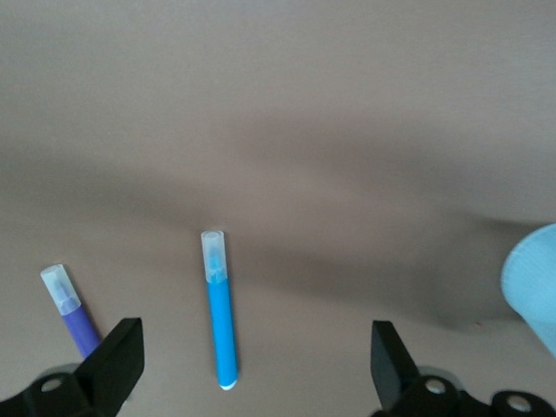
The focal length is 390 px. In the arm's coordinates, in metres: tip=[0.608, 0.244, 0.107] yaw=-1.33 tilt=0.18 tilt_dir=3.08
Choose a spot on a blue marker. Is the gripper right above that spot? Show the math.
Blue marker: at (212, 239)
Going straight down, the gripper lands at: (278, 228)
Gap right in the picture ~ -0.046 m
Gap up in the picture ~ -0.007 m
Picture right, in the arm's axes = (cos(yaw), sin(yaw)) = (cos(-1.33), sin(-1.33)) = (0.238, -0.971)
Picture up, in the arm's axes = (-sin(yaw), cos(yaw)) = (0.971, 0.238)
Move = gap right * picture right + gap up * picture up = -0.046 * (0.238, -0.971) + (-0.007) * (0.971, 0.238) = (-0.018, 0.043) m
Goal = tip + move = (0.608, 0.244) + (-0.018, 0.043) = (0.590, 0.287) m
Distance to move = sqrt((-0.018)**2 + 0.043**2) = 0.047 m
Lined up (within 0.02 m)? 0.047 >= 0.02, so no
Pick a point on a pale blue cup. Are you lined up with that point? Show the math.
Pale blue cup: at (553, 274)
Going straight down, the gripper lands at: (278, 228)
Gap right in the picture ~ 0.164 m
Gap up in the picture ~ -0.010 m
Picture right, in the arm's axes = (cos(yaw), sin(yaw)) = (cos(-1.33), sin(-1.33)) = (0.238, -0.971)
Picture up, in the arm's axes = (-sin(yaw), cos(yaw)) = (0.971, 0.238)
Move = gap right * picture right + gap up * picture up = 0.164 * (0.238, -0.971) + (-0.010) * (0.971, 0.238) = (0.029, -0.162) m
Goal = tip + move = (0.608, 0.244) + (0.029, -0.162) = (0.637, 0.082) m
Distance to move = sqrt(0.029**2 + (-0.162)**2) = 0.165 m
Lined up (within 0.02 m)? 0.165 >= 0.02, so no
